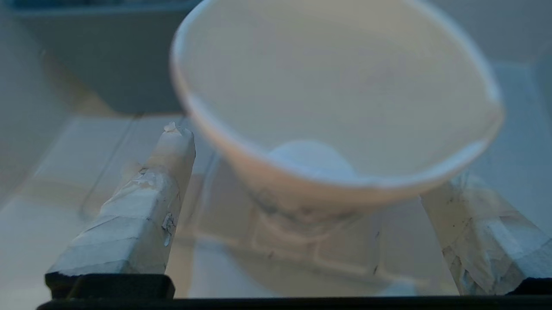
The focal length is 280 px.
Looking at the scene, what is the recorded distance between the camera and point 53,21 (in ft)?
0.533

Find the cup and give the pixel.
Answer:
(337, 107)

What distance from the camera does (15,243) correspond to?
0.622 ft

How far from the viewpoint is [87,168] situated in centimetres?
22.0

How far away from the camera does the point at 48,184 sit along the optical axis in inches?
8.39

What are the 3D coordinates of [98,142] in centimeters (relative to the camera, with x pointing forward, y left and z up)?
(23.2, 14.8, 1.0)

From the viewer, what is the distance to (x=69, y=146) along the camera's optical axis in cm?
23.2

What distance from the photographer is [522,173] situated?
0.206 meters

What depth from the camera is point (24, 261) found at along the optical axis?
18.3cm

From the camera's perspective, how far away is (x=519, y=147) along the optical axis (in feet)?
0.710
